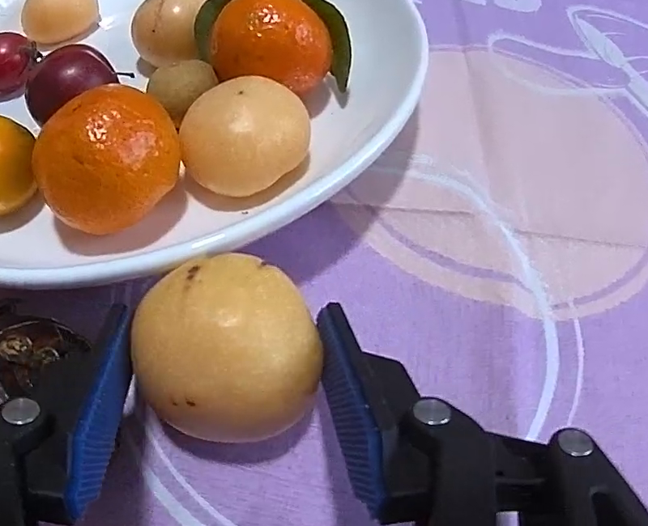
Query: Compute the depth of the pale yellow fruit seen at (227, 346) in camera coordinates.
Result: 0.098 metres
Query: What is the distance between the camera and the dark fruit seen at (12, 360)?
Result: 0.100 metres
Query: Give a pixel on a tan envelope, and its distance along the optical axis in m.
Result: Tan envelope not visible
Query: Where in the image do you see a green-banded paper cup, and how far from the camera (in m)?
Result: Not found
